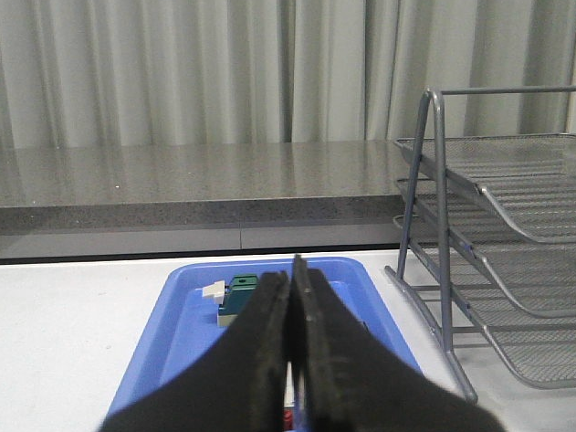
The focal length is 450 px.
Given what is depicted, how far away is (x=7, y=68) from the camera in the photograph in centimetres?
119.1

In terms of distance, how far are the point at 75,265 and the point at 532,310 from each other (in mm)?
635

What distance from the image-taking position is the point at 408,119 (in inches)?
51.93

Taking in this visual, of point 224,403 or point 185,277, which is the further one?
point 185,277

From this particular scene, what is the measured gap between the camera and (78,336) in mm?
524

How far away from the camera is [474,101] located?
1323mm

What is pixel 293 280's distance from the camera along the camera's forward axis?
0.368ft

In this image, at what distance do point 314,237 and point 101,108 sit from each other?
2.824ft

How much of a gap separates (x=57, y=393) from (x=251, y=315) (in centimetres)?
42.4

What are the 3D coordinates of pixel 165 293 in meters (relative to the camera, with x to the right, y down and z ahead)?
(-0.149, 0.094, 0.551)

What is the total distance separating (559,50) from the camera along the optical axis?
4.139 feet

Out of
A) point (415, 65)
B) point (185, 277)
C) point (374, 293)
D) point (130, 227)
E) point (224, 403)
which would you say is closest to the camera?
point (224, 403)

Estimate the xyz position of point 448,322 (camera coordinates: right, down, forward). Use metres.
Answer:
(0.161, 0.107, 0.457)

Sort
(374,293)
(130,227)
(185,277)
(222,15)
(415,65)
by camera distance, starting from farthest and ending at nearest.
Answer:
(415,65)
(222,15)
(130,227)
(185,277)
(374,293)

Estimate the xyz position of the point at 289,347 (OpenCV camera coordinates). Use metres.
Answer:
(0.000, 0.031, 0.108)

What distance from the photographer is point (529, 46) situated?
4.151 ft

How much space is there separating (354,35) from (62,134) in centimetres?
87.0

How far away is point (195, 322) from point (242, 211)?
0.761 feet

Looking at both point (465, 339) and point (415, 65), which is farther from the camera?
point (415, 65)

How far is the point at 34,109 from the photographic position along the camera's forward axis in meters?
1.258

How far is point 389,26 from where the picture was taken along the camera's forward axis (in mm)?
1216

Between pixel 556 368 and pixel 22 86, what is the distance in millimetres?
1354

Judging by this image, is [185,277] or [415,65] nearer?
[185,277]
